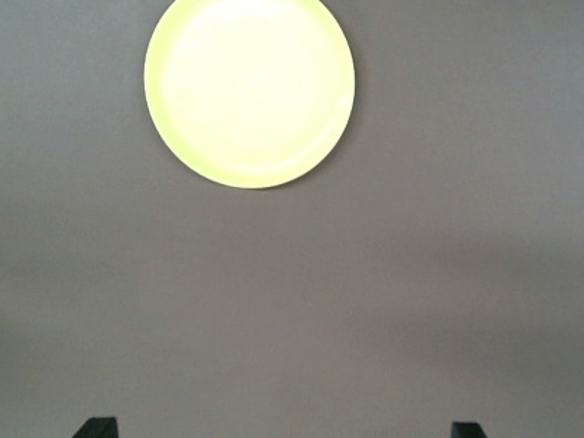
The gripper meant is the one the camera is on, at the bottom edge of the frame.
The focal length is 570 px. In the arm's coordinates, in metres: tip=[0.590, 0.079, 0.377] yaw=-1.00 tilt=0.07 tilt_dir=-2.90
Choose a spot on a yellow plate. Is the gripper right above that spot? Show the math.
Yellow plate: at (247, 56)
Going straight down, the gripper lands at: (322, 218)
Offset right in the picture ≈ -0.064 m
Offset up in the picture ≈ 0.150 m
Picture right, in the arm's axes = (cos(yaw), sin(yaw)) = (cos(-1.00), sin(-1.00)) = (0.540, -0.841)
Picture up, in the arm's axes = (-sin(yaw), cos(yaw)) = (0.841, 0.540)
Move = offset right · picture right + offset up · picture up = -0.064 · (0.540, -0.841) + 0.150 · (0.841, 0.540) = (0.092, 0.135) m
New position = tip + move = (0.590, 0.079) + (0.092, 0.135) = (0.682, 0.214) m
Length of the move = √(0.092² + 0.135²) = 0.163 m
Lined up (within 0.02 m)? 0.163 ≥ 0.02, so no
